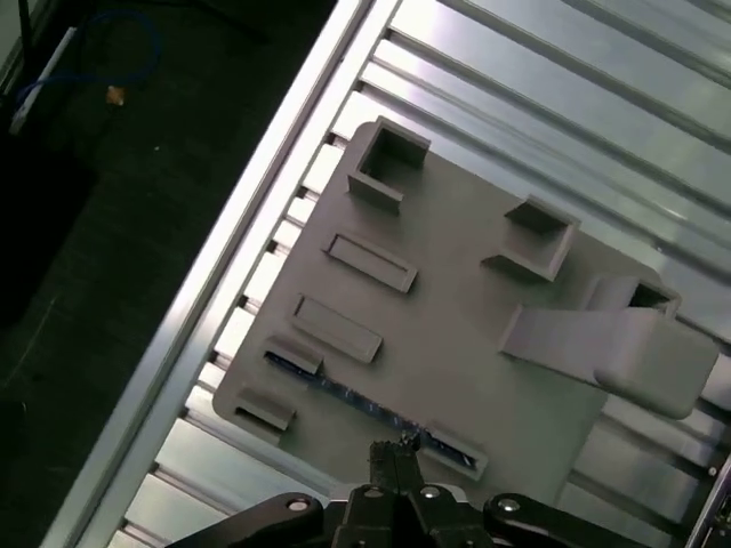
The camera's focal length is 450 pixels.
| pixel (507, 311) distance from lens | 28 centimetres |
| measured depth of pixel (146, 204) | 110 centimetres |
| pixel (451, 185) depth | 28 centimetres |
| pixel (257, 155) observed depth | 29 centimetres |
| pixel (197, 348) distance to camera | 29 centimetres |
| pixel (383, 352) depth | 28 centimetres |
